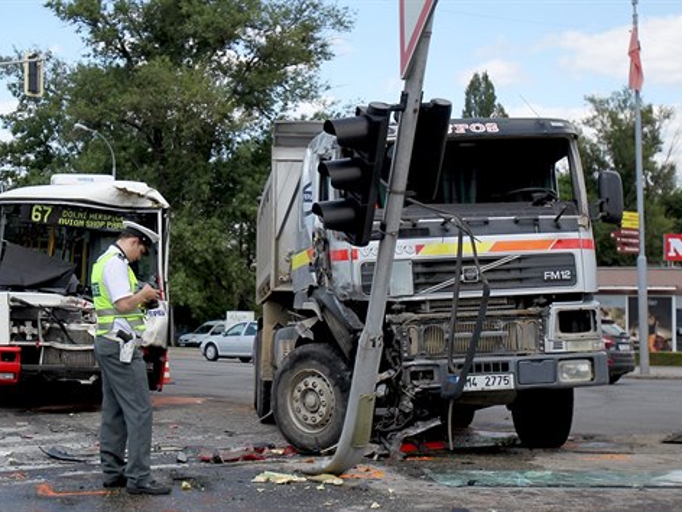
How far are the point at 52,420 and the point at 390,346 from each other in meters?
5.57

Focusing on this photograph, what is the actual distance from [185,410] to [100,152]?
31.7m

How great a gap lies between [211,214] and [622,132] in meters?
38.5

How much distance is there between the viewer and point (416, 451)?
32.9 ft

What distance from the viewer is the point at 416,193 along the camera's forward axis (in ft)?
29.1

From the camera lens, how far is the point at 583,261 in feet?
31.8

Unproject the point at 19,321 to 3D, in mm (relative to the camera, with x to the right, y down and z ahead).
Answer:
(-4215, 862, 14093)

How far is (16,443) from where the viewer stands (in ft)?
35.3

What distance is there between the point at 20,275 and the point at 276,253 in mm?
3598

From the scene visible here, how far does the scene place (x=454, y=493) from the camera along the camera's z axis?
25.8 feet

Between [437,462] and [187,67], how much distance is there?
39146 millimetres

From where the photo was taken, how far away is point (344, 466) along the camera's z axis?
26.9ft

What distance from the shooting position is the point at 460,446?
1089cm

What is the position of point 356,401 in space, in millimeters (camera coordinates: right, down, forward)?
(112, 1076, 8020)

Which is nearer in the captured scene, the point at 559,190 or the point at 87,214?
the point at 559,190

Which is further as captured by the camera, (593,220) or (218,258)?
(218,258)

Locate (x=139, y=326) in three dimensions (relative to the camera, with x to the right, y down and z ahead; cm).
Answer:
(-150, 52, 799)

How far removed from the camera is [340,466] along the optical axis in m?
8.20

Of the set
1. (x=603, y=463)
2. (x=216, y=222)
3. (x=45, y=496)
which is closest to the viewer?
(x=45, y=496)

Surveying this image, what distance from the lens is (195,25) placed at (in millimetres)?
46470

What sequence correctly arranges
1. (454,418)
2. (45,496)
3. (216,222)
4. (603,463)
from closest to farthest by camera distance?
(45,496), (603,463), (454,418), (216,222)

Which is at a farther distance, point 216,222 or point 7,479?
point 216,222

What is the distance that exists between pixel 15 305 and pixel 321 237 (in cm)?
561
